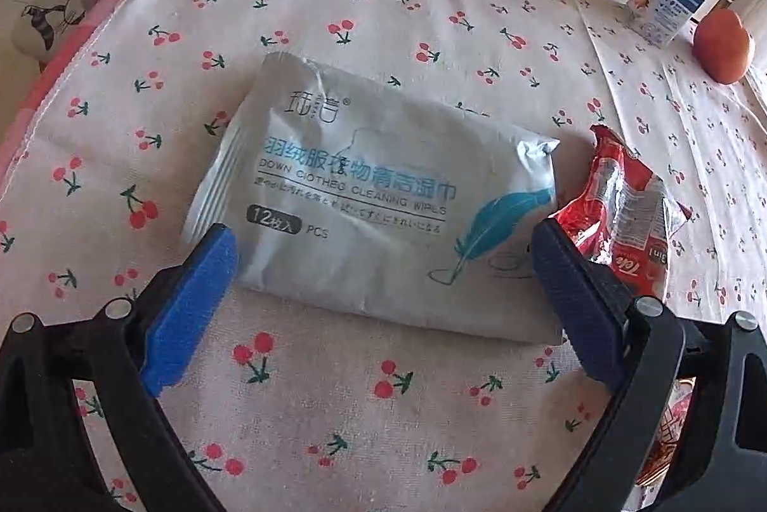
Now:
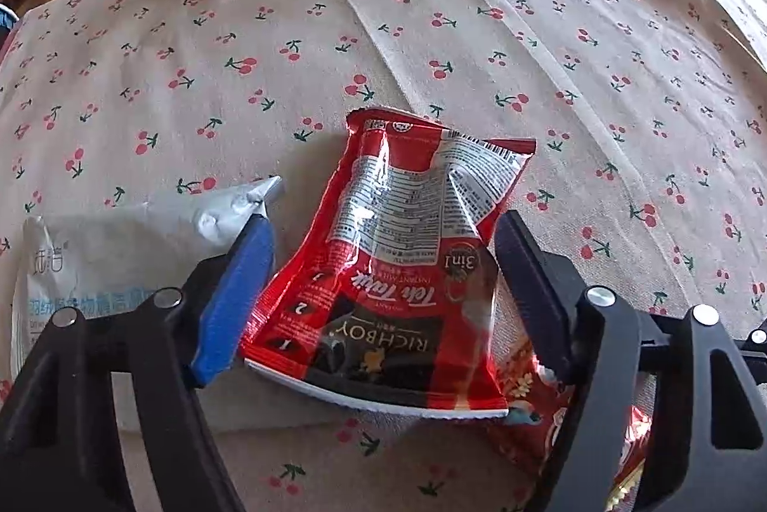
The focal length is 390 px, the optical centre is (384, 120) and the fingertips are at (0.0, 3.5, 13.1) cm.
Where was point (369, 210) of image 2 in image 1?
[609, 197]
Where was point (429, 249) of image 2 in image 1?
[640, 239]
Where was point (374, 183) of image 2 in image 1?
[614, 181]
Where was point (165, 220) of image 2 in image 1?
[485, 130]
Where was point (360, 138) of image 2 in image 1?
[605, 145]
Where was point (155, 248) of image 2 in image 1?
[467, 149]
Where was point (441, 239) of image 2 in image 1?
[649, 236]
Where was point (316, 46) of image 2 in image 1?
[568, 59]
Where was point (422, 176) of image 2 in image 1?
[638, 193]
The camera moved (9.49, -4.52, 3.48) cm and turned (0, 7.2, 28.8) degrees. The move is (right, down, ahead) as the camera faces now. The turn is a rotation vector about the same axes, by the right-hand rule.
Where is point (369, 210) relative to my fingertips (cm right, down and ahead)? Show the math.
Match in image 1: (609, 197)
Lens distortion: too large to triangulate
Depth ≈ 12.8 cm
Right of the camera = (x - centre x) × depth / focal length = (369 - 384) × 12.8 / 390 = -0.5 cm
Down from the camera = (y - centre y) × depth / focal length = (210 - 120) × 12.8 / 390 = 3.0 cm
Offset = (right, down, depth) - fingertips = (-0.5, 3.0, 12.8) - (0.0, 3.5, 13.1) = (-0.5, -0.5, -0.3) cm
Between the fingers? yes
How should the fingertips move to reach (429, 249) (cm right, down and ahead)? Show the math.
Match in image 1: (640, 239)
Lens distortion: too large to triangulate
Depth ≈ 11.5 cm
Right of the camera ≈ 1.4 cm
Down from the camera ≈ 4.0 cm
Offset = (right, down, depth) - fingertips = (1.4, 4.0, 11.5) - (0.0, 3.5, 13.1) = (1.4, 0.5, -1.6) cm
Between the fingers? yes
